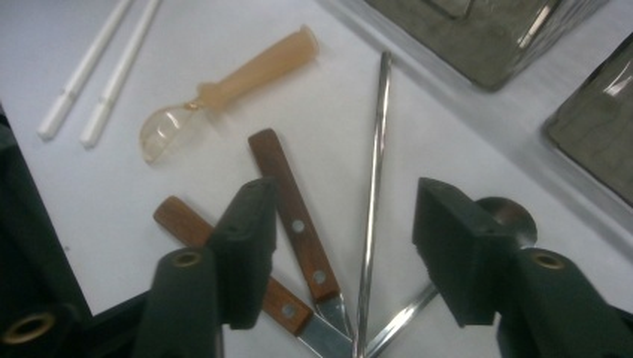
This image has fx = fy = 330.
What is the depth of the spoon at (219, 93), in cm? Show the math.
Real span ≈ 12.6 cm
Edges: (140, 145), (312, 34)
Span in pixels = √((312 - 140)² + (145 - 34)²) = 205 px
Distance = focal length × real span / span in pixels = 330 × 12.6 / 205 = 20.3 cm
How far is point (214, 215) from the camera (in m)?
0.18
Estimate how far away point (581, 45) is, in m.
0.20
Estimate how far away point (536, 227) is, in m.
0.16
